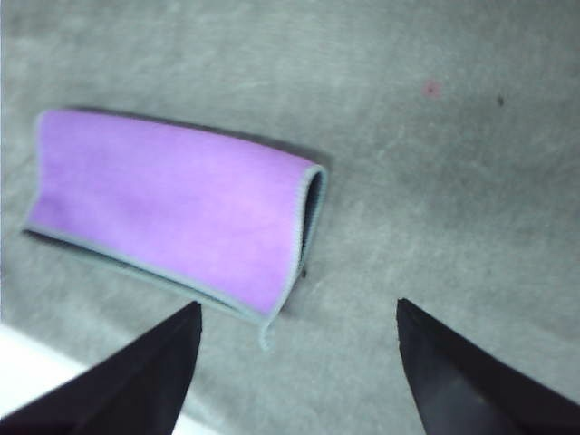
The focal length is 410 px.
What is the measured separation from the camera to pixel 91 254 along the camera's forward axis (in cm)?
32.6

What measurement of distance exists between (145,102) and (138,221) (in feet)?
0.300

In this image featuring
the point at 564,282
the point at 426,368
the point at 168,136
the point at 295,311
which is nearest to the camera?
the point at 426,368

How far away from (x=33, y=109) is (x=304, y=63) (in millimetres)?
260

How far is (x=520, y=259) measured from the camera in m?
0.213

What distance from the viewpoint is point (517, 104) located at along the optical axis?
0.705 feet

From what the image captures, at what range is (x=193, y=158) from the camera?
0.282 metres

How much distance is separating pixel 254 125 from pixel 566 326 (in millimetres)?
215

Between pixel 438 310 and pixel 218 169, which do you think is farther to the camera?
pixel 218 169

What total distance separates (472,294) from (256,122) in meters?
0.171

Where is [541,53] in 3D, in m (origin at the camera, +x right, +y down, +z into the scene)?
(0.125, -0.084, 0.211)

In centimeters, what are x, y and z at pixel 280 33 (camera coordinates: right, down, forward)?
(-1.1, -12.0, 27.0)

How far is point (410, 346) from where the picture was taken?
11.0 cm

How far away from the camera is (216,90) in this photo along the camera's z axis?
0.291m

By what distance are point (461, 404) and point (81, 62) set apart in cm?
37.3

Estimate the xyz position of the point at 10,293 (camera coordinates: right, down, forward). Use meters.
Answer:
(-0.265, 0.071, 0.378)

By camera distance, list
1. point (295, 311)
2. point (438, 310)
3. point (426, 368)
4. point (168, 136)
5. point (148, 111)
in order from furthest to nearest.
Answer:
point (148, 111)
point (168, 136)
point (295, 311)
point (438, 310)
point (426, 368)

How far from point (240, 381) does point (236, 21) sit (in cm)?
24.8

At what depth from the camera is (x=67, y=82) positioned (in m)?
0.348

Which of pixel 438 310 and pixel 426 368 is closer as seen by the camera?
pixel 426 368

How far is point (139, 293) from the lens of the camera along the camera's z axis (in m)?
0.317

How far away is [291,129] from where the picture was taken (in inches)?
10.54

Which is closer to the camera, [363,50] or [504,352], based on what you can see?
[504,352]
